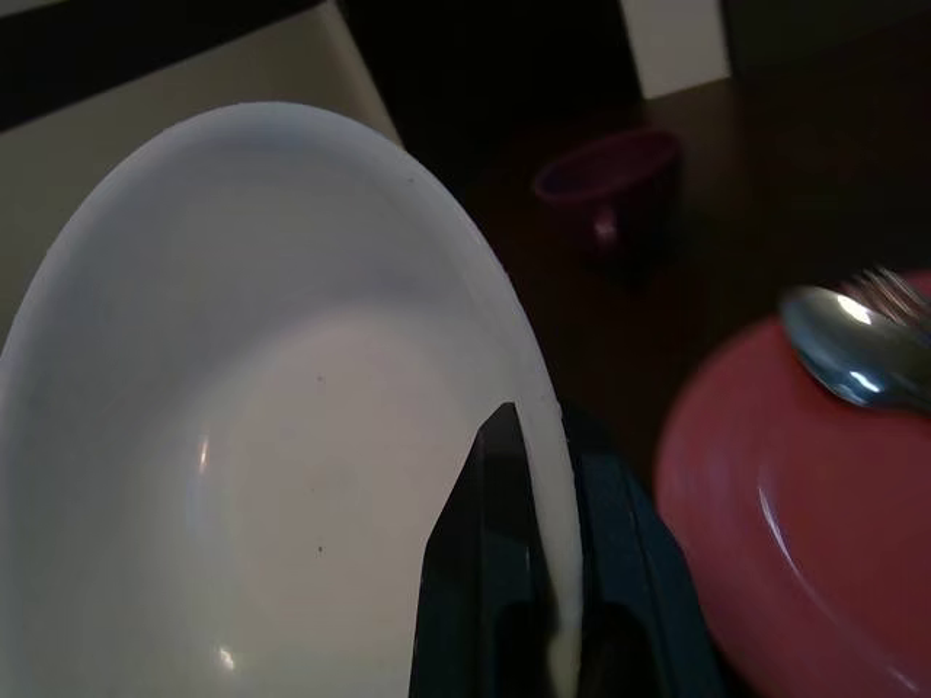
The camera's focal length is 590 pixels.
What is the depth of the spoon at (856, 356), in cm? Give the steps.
Actual span ≈ 3.7 cm
Edge pixels: (837, 394), (879, 314)
Apparent span = √((879 − 837)² + (394 − 314)²) = 90 px
Distance = focal length × actual span / apparent span = 590 × 3.7 / 90 = 24.3 cm
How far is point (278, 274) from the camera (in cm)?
13.2
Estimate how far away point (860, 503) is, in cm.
20.0
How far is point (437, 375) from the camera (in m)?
0.120
